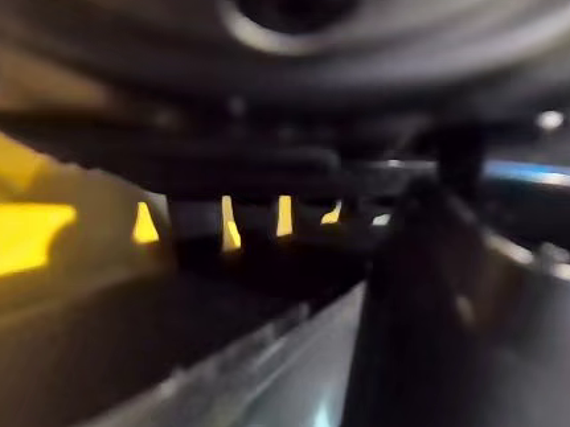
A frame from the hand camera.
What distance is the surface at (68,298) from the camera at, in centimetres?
8.6
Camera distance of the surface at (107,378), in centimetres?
6.2
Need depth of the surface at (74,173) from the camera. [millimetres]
99
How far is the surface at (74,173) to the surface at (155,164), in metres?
0.040
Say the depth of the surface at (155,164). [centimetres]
7.1
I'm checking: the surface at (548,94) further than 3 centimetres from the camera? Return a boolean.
True
